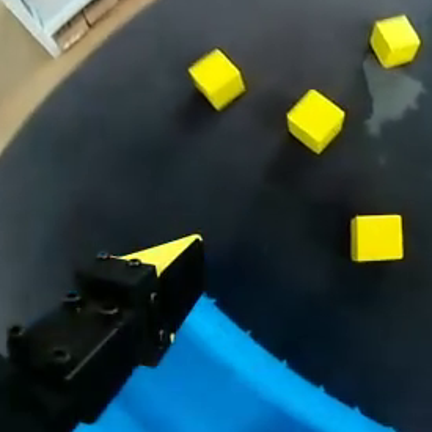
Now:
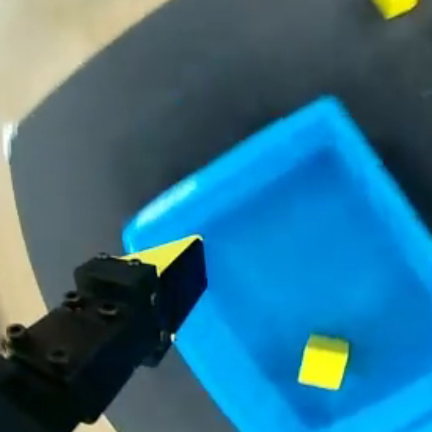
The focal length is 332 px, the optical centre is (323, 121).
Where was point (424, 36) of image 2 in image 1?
[263, 120]
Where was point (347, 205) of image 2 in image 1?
hidden
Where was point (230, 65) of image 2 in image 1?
[79, 195]
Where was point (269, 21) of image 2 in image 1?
[105, 139]
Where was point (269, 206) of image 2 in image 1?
hidden
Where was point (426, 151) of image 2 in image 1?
[284, 255]
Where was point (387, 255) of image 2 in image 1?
hidden
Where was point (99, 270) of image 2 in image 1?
on the gripper
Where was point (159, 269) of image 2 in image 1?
on the gripper
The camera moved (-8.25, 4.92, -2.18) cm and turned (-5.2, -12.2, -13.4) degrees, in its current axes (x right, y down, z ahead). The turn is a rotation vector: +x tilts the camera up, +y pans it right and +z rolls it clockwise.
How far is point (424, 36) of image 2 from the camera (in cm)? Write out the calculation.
Match in image 1: (263, 120)
Lens distortion: too large to triangulate
Depth ≈ 29.2 cm
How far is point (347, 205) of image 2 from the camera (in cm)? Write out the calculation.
Match in image 1: hidden, so can't triangulate
Depth ≈ 25.0 cm
